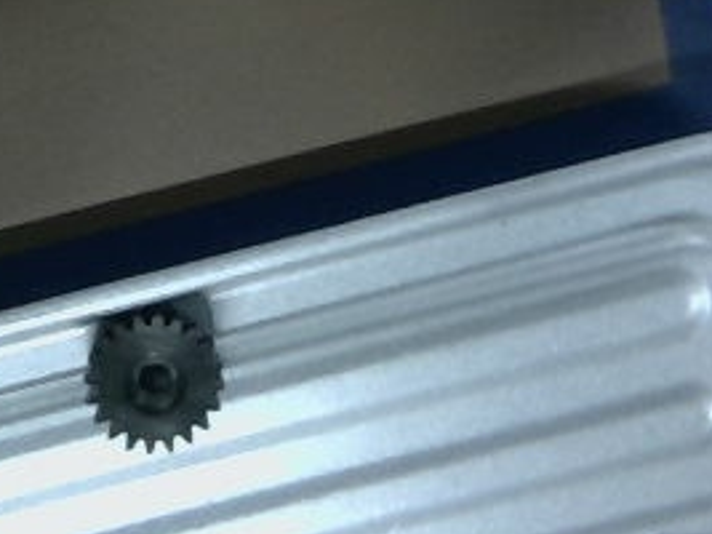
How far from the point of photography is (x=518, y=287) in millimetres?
210

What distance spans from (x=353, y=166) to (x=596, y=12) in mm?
46

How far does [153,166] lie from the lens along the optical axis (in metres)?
0.195

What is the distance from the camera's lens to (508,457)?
21.7 centimetres

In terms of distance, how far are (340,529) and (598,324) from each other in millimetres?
55

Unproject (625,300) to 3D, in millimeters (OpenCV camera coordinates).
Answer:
(44, 5, 214)

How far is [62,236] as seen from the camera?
195 millimetres

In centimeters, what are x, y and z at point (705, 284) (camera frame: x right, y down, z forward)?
(5.7, 0.2, 21.6)

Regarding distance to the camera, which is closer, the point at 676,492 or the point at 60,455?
the point at 60,455

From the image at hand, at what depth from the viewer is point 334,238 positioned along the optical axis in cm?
19.1

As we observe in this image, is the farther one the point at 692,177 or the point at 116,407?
the point at 692,177

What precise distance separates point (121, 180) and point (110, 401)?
0.035m

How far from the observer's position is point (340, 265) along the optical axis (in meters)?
0.202

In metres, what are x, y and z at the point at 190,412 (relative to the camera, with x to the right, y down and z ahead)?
(-0.025, 0.022, 0.190)

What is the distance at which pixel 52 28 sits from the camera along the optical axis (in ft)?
0.612

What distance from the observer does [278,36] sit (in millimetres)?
194

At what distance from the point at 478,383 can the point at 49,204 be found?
0.076m

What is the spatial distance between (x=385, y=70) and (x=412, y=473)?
0.067 m

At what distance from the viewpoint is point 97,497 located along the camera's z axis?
0.674ft

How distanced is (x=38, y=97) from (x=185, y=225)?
31 mm
